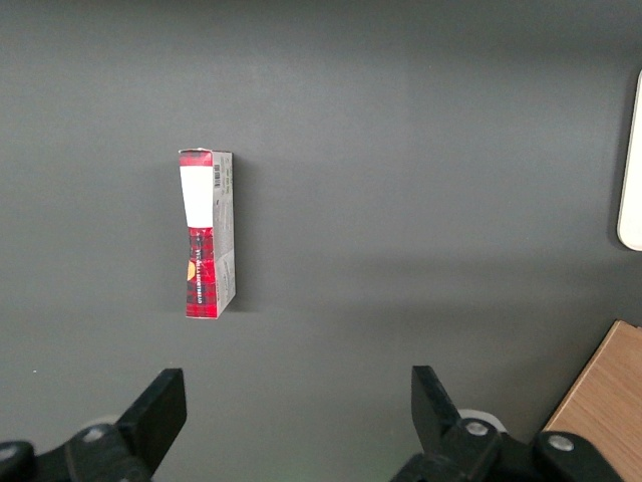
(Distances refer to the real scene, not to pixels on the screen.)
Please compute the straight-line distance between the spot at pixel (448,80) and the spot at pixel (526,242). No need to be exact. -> 10 inches
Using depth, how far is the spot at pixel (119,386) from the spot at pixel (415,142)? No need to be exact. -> 23 inches
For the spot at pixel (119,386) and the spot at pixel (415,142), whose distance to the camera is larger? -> the spot at pixel (119,386)
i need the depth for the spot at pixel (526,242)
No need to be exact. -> 22 inches
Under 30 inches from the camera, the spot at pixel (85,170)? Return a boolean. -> true
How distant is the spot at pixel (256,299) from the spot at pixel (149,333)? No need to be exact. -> 7 inches
